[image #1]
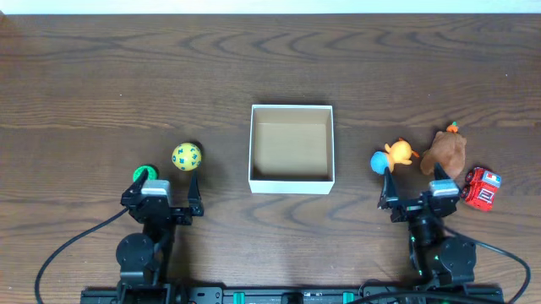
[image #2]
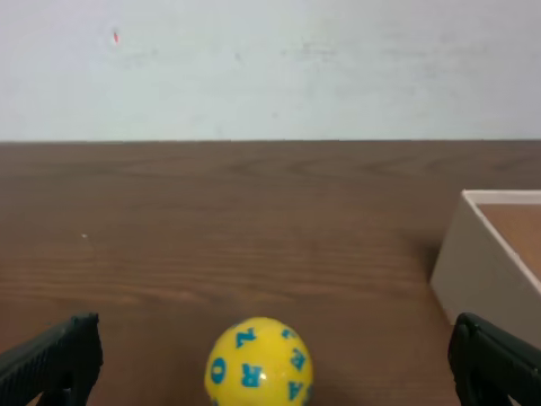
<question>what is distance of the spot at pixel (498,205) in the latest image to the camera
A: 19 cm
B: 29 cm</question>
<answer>B</answer>
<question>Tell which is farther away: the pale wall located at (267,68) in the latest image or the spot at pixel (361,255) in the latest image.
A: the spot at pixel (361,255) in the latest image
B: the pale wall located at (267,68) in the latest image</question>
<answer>B</answer>
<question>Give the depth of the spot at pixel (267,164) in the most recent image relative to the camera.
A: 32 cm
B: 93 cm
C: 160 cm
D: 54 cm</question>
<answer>D</answer>
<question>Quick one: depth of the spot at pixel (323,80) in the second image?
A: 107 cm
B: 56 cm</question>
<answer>B</answer>
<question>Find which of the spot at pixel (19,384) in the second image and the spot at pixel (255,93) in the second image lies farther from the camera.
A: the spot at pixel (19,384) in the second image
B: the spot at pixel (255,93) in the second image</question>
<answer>B</answer>
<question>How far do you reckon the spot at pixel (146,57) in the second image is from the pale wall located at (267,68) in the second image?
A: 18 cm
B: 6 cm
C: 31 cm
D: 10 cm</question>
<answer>A</answer>
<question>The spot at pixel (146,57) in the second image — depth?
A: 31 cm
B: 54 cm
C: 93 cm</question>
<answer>B</answer>
